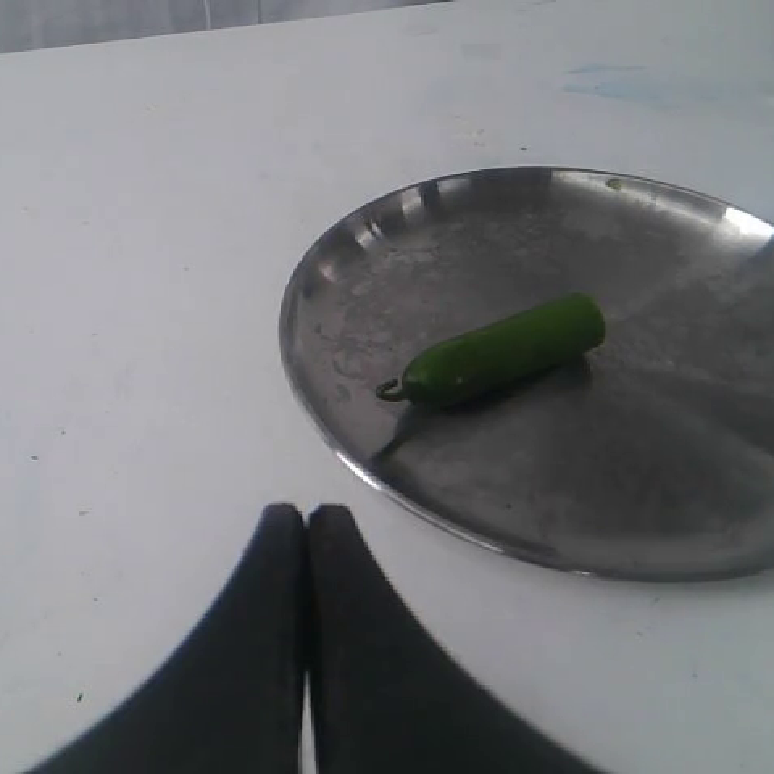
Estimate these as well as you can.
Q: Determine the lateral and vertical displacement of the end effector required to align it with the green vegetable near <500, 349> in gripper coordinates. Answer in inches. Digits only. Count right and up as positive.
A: +3.0, -1.4
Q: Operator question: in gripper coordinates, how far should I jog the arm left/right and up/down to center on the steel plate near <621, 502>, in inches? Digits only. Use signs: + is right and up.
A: +4.3, -2.9
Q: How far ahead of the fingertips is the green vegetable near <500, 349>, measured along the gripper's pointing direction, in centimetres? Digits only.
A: 18.7
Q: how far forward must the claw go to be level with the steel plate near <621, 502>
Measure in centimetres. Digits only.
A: 13.8
